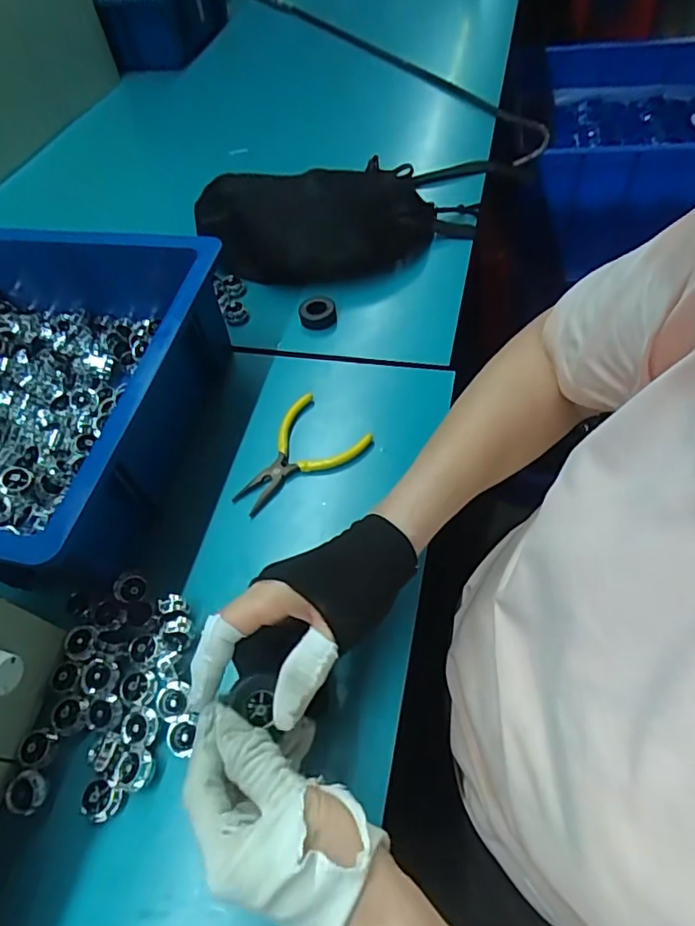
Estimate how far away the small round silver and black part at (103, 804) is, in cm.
34.0
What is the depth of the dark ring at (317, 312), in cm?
56.6
